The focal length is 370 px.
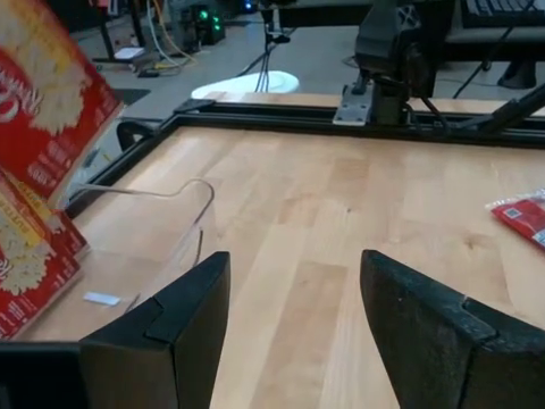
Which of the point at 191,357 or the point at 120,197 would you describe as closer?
the point at 191,357

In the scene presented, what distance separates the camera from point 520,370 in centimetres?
4.9

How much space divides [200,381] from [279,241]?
0.328 m

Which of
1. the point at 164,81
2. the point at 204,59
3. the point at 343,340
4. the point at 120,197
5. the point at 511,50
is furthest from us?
the point at 204,59

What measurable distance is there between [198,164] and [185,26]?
4.407m

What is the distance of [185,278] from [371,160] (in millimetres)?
470

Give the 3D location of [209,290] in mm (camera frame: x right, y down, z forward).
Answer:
(-14, 19, 80)

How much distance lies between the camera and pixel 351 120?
0.581 meters

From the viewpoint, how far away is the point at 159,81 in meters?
3.534

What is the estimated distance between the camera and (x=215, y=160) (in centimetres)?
55.6

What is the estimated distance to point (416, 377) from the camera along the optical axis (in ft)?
0.248

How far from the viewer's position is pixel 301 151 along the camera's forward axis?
1.829 feet

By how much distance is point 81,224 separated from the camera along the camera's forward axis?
0.452 meters

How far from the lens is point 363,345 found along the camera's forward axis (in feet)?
0.963

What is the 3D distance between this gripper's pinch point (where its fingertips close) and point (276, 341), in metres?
0.214

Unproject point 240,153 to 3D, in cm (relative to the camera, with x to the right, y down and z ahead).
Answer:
(-5.1, -7.8, 57.0)

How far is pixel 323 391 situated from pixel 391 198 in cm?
25.4

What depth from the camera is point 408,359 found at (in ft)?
0.257

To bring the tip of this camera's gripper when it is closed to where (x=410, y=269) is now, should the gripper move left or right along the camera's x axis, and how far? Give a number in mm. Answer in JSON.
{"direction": "right", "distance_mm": 27}

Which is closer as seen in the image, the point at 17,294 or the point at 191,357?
the point at 191,357

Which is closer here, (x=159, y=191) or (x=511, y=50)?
(x=159, y=191)

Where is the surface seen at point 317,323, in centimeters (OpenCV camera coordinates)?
(3.8, 10.1, 31.3)

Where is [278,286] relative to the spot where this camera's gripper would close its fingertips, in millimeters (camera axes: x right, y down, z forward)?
(-2, 58, 240)

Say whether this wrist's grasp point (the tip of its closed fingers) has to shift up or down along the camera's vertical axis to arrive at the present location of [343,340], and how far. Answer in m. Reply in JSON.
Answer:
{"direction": "down", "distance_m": 0.090}

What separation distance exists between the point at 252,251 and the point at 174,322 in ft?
1.078

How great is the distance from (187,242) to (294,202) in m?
0.138

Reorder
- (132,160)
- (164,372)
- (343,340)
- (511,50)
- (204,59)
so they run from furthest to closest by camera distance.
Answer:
1. (204,59)
2. (511,50)
3. (132,160)
4. (343,340)
5. (164,372)
